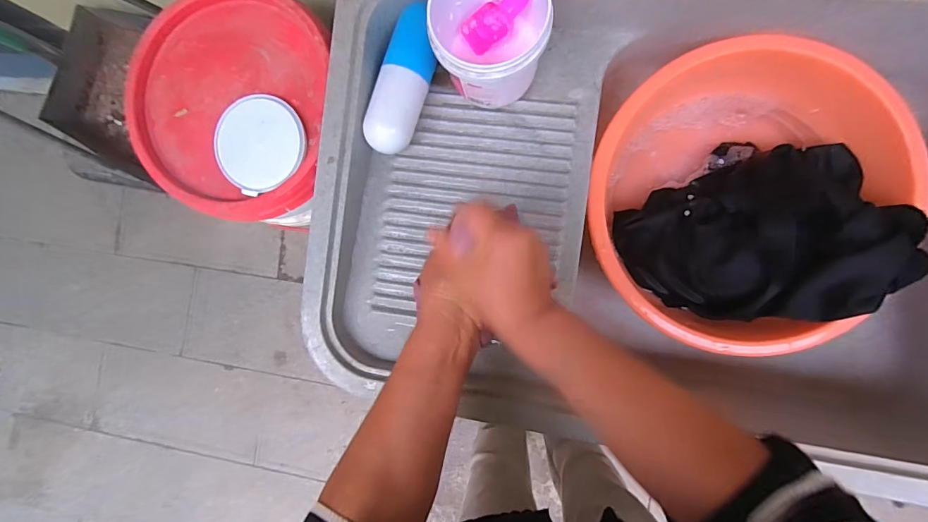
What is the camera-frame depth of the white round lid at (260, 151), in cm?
54.2
